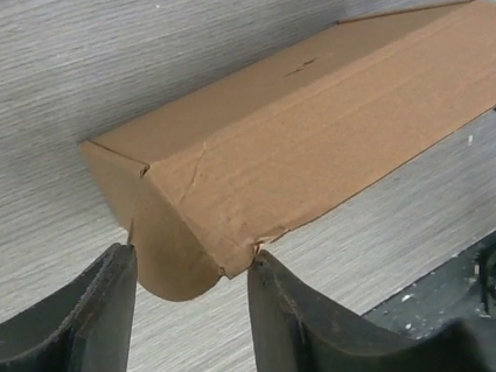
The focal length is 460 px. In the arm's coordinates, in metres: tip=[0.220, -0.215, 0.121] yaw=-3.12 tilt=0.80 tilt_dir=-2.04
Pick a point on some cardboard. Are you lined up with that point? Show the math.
Cardboard: pixel (226, 168)
Where the gripper would land if lowered straight down: (190, 255)
Gap right in the image ~ 0.016 m
Gap up in the image ~ 0.027 m
Image right, in the arm's axes = (cos(yaw), sin(yaw)) = (cos(-3.12), sin(-3.12)) = (-1.000, -0.022)
Image up, in the arm's axes = (-sin(yaw), cos(yaw)) = (0.022, -1.000)
Move = gap right * image right + gap up * image up = 0.016 * (-1.000, -0.022) + 0.027 * (0.022, -1.000) = (-0.015, -0.027) m
Goal = tip + move = (0.220, -0.215) + (-0.015, -0.027) = (0.205, -0.242) m
Distance to move = sqrt((-0.015)**2 + (-0.027)**2) = 0.031 m
Lined up (within 0.02 m)? 0.031 >= 0.02, so no
